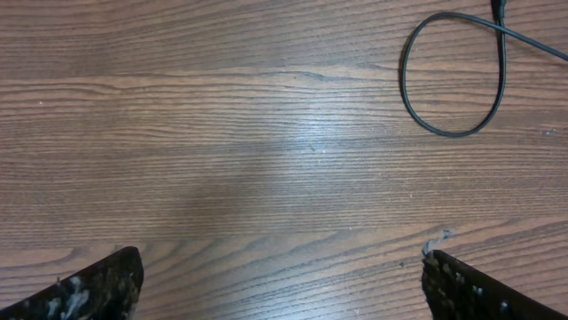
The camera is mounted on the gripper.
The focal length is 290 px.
I want to know how far pixel (448, 127) is from the camera. [inches] Round it.
approximately 11 inches
Find the depth of pixel (269, 50). [inches] Round it.
approximately 11 inches
Please report the distance between the lens and pixel (441, 32). [inches] Round it.
approximately 11 inches
camera to pixel (536, 37) distance pls
[inches] Round it.
approximately 12 inches
Distance of pixel (384, 103) from the lens? [inches] Round it.
approximately 11 inches
How far does pixel (94, 67) lie from the point of view of this shot? [inches] Round it.
approximately 11 inches
Tell me the distance between the camera and pixel (287, 164). [inches] Round it.
approximately 11 inches
